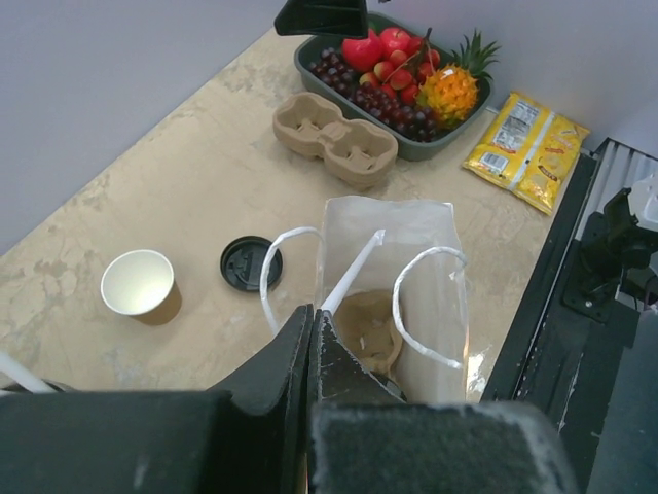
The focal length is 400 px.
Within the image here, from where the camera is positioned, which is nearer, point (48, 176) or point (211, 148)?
point (48, 176)

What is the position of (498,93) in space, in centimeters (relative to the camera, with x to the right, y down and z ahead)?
(34.0, -32.8, 83.2)

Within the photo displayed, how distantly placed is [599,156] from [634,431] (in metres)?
0.504

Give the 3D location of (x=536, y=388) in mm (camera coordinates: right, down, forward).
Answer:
(277, 191, 549)

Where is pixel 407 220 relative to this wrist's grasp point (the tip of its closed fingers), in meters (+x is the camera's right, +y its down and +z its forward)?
(0.075, -0.052, 0.225)

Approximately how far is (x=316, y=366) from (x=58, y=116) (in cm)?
66.4

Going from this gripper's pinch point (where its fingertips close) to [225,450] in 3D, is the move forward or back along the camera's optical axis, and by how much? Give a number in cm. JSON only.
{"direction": "back", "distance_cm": 10.9}

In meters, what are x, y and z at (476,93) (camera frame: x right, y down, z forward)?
(0.254, -0.283, 0.718)

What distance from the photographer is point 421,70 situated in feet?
2.489

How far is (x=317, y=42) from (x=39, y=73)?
1.550 ft

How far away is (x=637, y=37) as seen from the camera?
63.6 cm

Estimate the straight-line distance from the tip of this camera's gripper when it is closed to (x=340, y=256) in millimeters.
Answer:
275

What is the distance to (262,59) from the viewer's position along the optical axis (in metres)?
0.842

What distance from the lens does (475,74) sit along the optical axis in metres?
0.722

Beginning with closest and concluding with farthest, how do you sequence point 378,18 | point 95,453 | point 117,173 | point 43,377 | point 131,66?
1. point 95,453
2. point 43,377
3. point 131,66
4. point 117,173
5. point 378,18

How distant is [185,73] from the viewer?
743 millimetres

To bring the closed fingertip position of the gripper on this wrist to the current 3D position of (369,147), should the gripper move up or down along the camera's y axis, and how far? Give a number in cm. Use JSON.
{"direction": "up", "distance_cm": 19.9}

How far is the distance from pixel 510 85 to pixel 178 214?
0.690m

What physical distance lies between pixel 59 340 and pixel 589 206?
34.27 inches

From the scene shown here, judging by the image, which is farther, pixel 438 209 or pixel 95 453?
pixel 438 209

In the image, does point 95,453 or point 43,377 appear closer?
point 95,453

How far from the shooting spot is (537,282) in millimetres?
631

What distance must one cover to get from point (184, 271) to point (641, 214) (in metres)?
0.627

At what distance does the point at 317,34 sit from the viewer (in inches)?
12.91

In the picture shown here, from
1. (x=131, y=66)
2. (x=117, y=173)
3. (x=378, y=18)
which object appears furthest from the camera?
(x=378, y=18)

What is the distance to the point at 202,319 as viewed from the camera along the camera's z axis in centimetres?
57.1

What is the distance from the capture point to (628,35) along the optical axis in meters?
0.641
